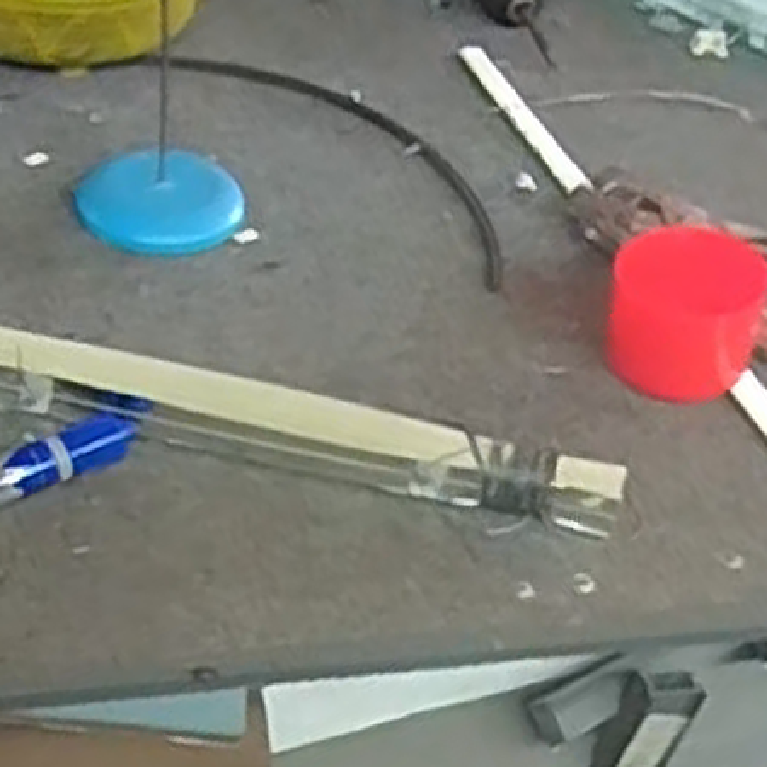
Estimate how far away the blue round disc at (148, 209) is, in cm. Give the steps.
Opposite edges: (72, 203), (245, 203)
Physical size ≈ 8.9 cm
Size in the image = 245 - 72 = 173 px
Focal length ≈ 1350 px
Distance from the camera = focal length · physical size / size in the image = 1350 · 8.9 / 173 = 69.5 cm
